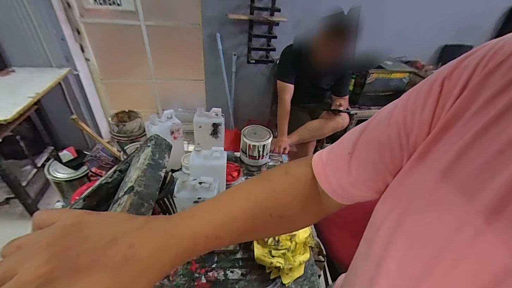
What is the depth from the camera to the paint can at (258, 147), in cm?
84.4
